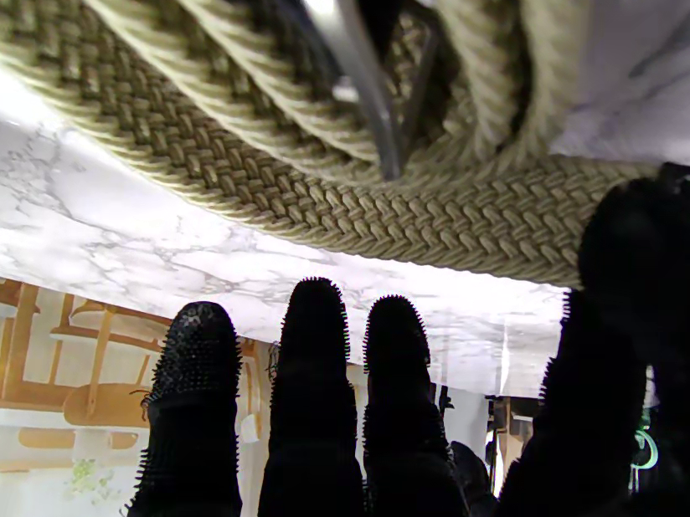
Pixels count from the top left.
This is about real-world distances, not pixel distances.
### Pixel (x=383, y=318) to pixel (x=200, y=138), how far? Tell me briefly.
Around 72 mm.

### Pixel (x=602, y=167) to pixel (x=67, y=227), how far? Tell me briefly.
Around 256 mm.

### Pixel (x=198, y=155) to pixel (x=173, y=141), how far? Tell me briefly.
Around 6 mm.

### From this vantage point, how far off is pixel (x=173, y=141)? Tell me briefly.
About 104 mm from the camera.

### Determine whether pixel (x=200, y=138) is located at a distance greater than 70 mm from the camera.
yes

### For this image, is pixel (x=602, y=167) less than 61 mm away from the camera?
no

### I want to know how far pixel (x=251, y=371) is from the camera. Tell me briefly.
Roughly 869 mm from the viewpoint.

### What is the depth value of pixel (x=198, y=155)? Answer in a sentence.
I'd estimate 107 mm.

